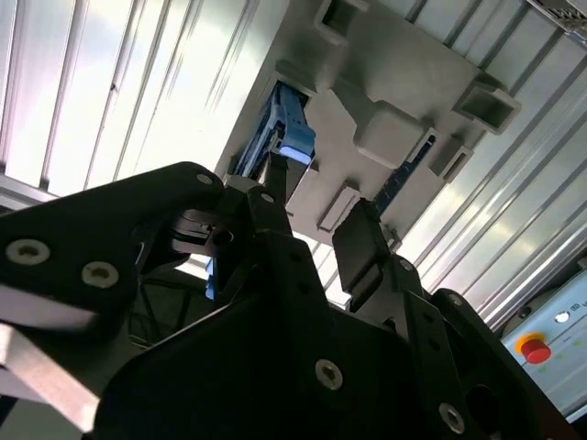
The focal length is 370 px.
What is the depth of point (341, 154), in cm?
34.6
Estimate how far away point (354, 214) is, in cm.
15.0
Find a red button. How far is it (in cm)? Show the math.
Location: (535, 350)
Opposite edges: (530, 340), (541, 362)
Size in the image = sqrt((541 - 530)^2 + (362 - 340)^2) = 25 px
True size ≈ 2.7 cm
Distance = focal length * true size / size in the image = 370 * 2.7 / 25 = 40.0 cm
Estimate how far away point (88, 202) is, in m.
0.079
